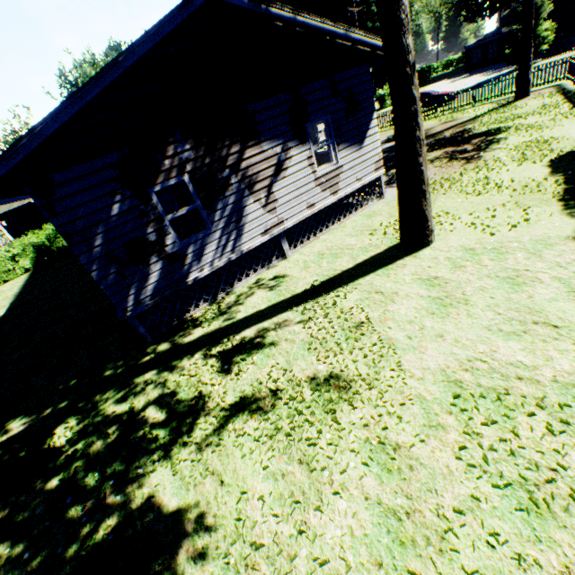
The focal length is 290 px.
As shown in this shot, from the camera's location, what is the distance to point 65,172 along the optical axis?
6000 millimetres

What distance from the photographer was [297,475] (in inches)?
155

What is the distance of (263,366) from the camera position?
19.3 feet

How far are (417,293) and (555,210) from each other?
14.7ft

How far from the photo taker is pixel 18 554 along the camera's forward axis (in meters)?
4.24

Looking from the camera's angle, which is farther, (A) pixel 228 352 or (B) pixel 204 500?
(A) pixel 228 352

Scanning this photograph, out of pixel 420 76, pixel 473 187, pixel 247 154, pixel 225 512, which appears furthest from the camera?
pixel 420 76

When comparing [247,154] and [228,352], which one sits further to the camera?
[247,154]

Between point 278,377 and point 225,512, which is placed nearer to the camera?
point 225,512

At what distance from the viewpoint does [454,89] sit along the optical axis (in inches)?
1299

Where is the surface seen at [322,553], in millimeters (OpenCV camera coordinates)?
(378, 2910, 3141)

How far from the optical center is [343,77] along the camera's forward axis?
354 inches

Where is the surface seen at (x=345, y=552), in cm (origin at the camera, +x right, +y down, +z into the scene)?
(63, 287, 312)

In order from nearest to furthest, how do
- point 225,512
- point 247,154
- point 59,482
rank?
point 225,512
point 59,482
point 247,154

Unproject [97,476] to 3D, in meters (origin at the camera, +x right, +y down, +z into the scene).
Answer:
(-3.26, 3.24, 4.93)

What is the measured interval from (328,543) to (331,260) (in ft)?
21.6

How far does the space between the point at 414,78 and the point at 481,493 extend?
714 cm

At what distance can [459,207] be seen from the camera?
892 centimetres

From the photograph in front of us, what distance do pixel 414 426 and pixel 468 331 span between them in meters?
2.06

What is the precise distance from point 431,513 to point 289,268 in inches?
270

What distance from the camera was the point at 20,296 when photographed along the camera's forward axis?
1700 cm

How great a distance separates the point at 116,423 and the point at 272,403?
11.2 ft

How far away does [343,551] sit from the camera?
3145 millimetres
